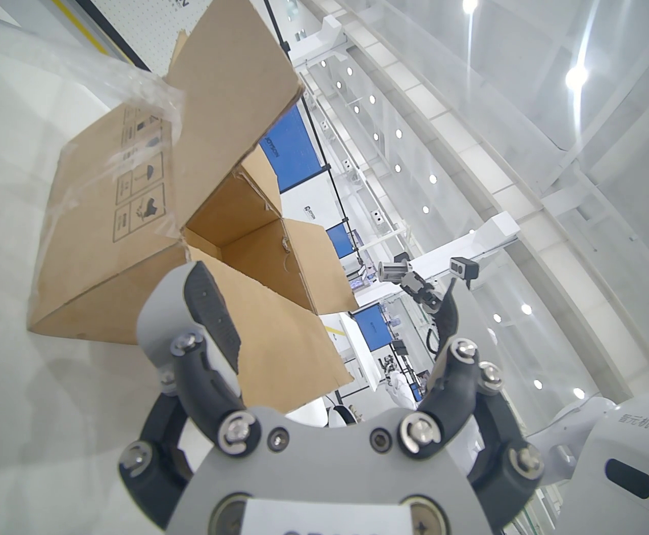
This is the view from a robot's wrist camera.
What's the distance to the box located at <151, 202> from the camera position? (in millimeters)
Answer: ~181 millimeters.
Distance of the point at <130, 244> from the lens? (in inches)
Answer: ~6.7 inches.
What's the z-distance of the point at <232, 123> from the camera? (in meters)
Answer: ~0.146 meters.
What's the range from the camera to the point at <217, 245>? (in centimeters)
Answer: ~53.1 centimeters.
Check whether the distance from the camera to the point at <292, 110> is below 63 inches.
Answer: No.
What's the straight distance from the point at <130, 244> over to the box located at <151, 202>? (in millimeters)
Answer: ~34 millimeters.
